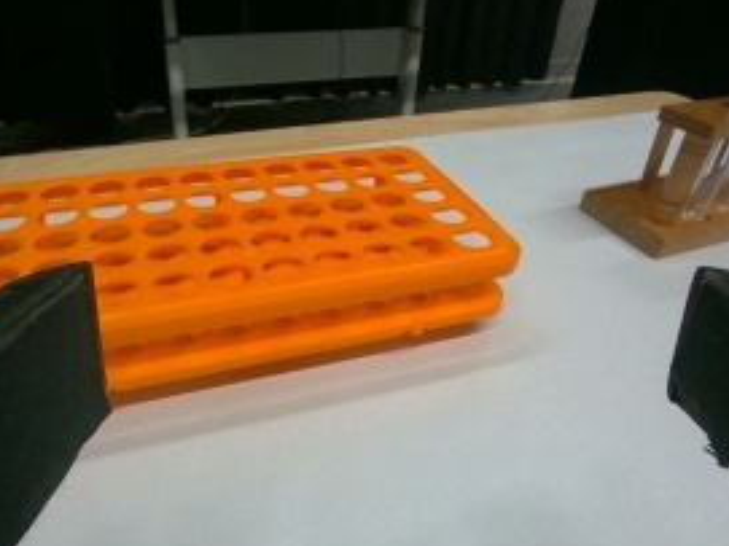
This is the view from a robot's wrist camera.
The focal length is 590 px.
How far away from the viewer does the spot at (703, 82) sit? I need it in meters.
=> Roughly 1.276 meters.
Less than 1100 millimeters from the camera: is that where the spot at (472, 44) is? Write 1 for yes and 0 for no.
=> 0
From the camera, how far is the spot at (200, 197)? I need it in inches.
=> I'd say 11.5 inches.
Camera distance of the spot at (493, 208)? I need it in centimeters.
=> It's roughly 40.6 centimeters from the lens.
